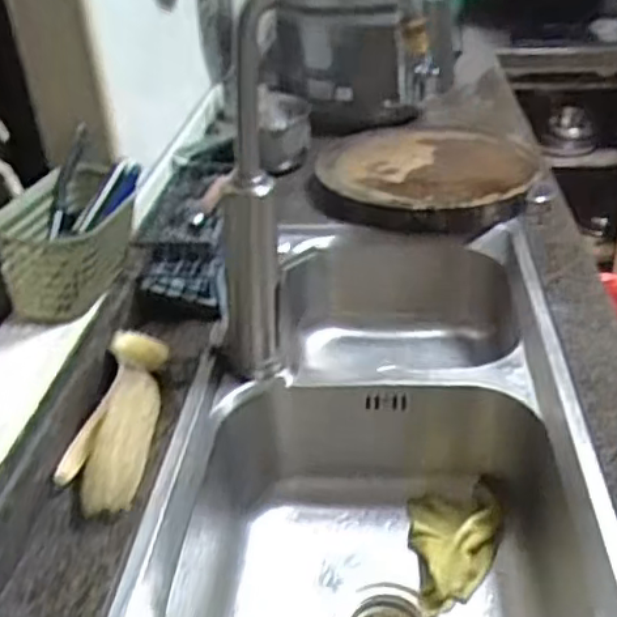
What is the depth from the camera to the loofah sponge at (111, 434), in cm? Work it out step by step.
Edges: (161, 340), (84, 517)
Real size parallel to the image plane ≈ 18.4 cm
Size in the image = √((161 − 84)² + (517 − 340)²) = 193 px
Focal length ≈ 760 px
Depth = focal length × real size / size in the image = 760 × 18.4 / 193 = 72.5 cm
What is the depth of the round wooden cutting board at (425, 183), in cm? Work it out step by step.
Edges: (313, 168), (531, 191)
Real size parallel to the image plane ≈ 34.8 cm
Size in the image = √((531 − 313)² + (191 − 168)²) = 219 px
Depth = focal length × real size / size in the image = 760 × 34.8 / 219 = 120.8 cm
